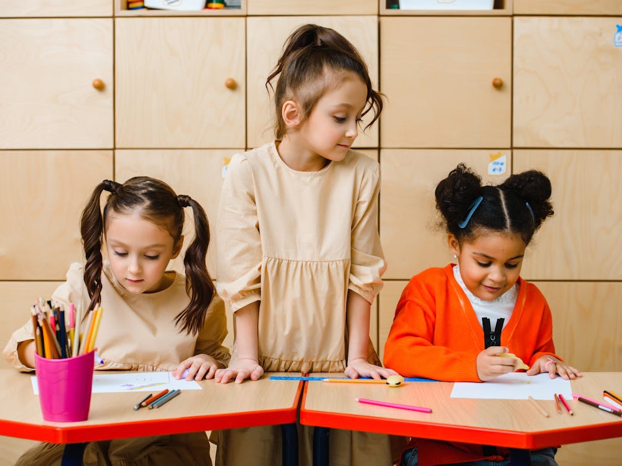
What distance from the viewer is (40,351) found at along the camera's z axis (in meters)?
1.04

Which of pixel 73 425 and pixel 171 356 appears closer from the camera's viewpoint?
pixel 73 425

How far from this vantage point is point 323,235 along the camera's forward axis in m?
1.50

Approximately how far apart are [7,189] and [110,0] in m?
0.83

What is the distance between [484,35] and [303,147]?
4.02 feet

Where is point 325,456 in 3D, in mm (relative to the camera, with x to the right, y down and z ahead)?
(29, 442, 1236)

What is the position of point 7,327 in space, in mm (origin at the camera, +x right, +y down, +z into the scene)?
(-1188, 368, 2446)

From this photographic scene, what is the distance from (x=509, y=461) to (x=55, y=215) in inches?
73.9

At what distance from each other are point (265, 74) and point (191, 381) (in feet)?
4.65

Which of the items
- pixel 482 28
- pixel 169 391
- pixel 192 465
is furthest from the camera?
pixel 482 28

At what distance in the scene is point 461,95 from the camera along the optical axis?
2.39 m

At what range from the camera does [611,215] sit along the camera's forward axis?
7.94ft

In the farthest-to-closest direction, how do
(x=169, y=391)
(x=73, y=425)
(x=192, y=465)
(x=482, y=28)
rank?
(x=482, y=28) > (x=192, y=465) > (x=169, y=391) > (x=73, y=425)

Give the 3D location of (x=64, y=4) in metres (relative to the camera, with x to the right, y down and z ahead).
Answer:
(-0.95, -0.88, 2.40)

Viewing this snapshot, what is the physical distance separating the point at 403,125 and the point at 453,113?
0.19 m

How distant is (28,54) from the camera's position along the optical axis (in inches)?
94.9

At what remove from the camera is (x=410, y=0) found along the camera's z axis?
241 centimetres

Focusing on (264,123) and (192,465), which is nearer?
(192,465)

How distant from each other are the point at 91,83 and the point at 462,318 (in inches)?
66.1

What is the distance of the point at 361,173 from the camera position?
1.53m

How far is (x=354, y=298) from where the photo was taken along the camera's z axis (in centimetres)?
153

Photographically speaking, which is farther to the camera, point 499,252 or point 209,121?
point 209,121

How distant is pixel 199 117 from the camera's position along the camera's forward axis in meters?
2.40
